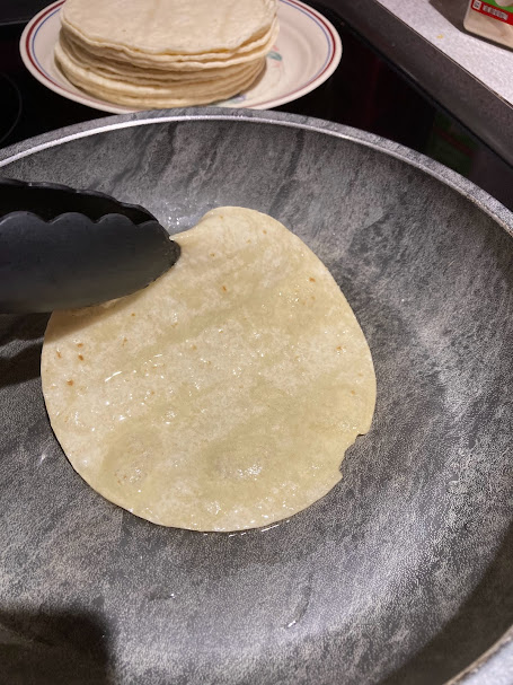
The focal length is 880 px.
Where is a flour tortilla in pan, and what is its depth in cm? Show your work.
Position in the image: (213, 381)
Edges: (69, 458), (351, 309)
Size in pixels = sqrt((351 - 69)**2 + (458 - 309)**2) = 319 px
True size ~ 14.3 cm
Depth = focal length * true size / size in pixels = 880 * 14.3 / 319 = 39.4 cm
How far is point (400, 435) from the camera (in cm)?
38.4
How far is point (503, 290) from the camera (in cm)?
40.2
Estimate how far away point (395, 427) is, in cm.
38.6
